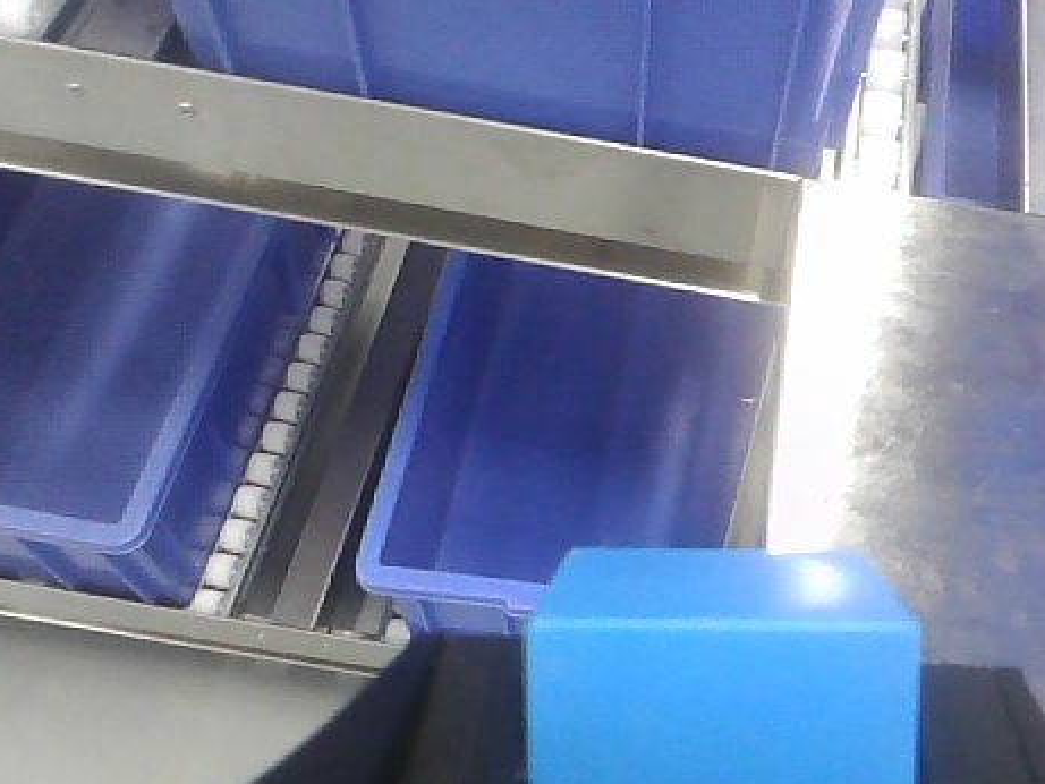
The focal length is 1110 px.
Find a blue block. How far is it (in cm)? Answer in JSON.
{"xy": [721, 696], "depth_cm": 9.3}
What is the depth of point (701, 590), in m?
0.102
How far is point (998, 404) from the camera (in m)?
0.449
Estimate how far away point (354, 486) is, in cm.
105.2
